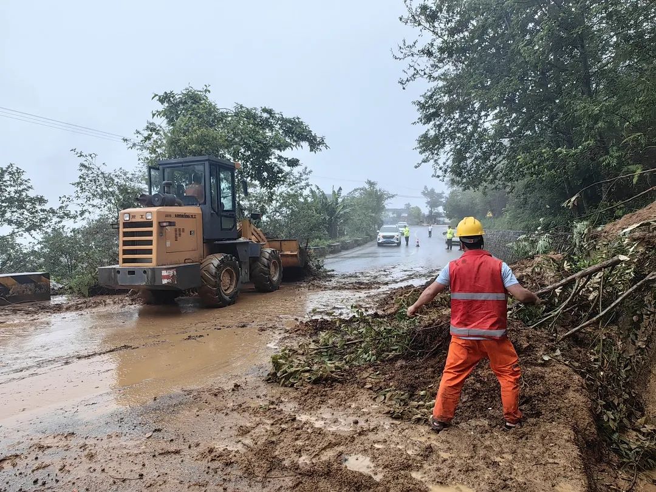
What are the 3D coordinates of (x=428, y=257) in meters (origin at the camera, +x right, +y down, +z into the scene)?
(4.59, 0.54, 19.47)

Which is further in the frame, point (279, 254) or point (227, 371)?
point (279, 254)

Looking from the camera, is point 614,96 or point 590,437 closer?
point 590,437

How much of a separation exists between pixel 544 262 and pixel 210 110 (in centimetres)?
1252

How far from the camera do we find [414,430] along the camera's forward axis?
324 centimetres

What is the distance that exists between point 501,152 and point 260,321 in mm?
12204

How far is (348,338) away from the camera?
537 cm

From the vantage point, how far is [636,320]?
12.5 feet

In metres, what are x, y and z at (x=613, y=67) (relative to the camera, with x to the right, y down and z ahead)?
(7.80, -4.87, 11.63)

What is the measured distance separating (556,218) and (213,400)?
14016 mm

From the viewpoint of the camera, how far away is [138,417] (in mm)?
3662

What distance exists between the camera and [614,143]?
1136 cm

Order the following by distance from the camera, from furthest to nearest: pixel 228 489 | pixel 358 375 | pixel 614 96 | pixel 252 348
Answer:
pixel 614 96 > pixel 252 348 > pixel 358 375 > pixel 228 489

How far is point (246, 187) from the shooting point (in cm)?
930

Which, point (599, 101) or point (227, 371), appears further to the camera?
point (599, 101)

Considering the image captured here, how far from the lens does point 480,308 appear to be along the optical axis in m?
3.23

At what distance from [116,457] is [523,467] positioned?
2.77 m

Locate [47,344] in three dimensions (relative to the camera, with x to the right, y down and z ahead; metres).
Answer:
(-3.96, 1.39, 6.00)

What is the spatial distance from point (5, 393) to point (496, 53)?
16.1m

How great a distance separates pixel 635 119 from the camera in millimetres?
9734

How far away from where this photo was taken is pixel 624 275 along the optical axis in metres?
4.12

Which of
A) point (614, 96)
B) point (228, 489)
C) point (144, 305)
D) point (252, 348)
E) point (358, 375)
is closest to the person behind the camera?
point (228, 489)

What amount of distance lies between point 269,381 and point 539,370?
258 centimetres
